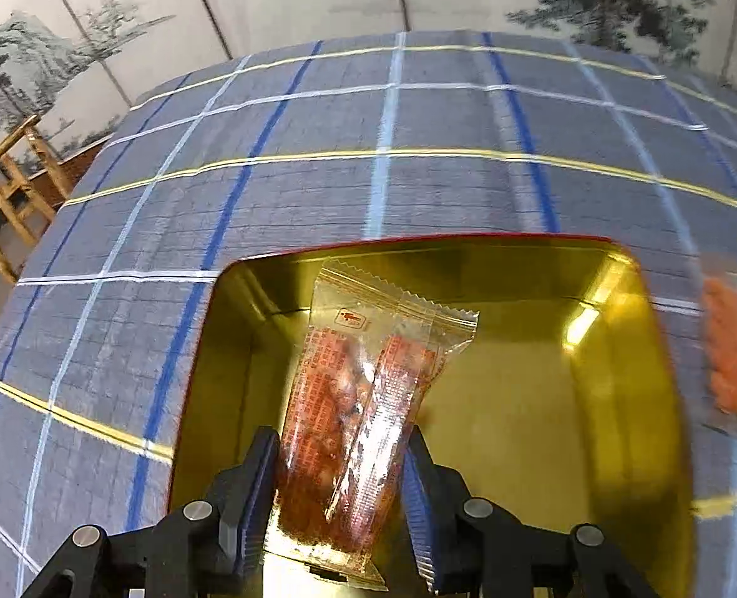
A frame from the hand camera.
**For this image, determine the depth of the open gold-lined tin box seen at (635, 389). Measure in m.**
about 0.127 metres

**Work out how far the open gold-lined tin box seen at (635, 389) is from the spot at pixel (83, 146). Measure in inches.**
about 71.1 inches

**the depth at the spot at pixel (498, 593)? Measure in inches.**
about 1.9 inches

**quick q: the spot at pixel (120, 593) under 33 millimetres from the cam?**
no

